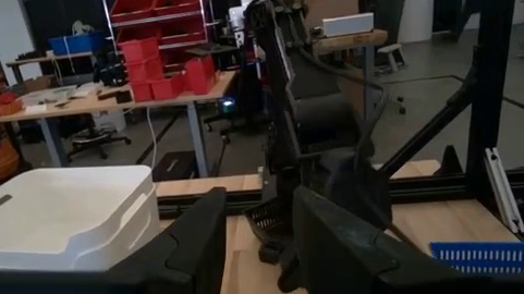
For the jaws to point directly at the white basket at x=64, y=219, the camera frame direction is down.
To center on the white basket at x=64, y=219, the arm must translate left.
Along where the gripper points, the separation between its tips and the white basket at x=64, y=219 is 0.317 m.
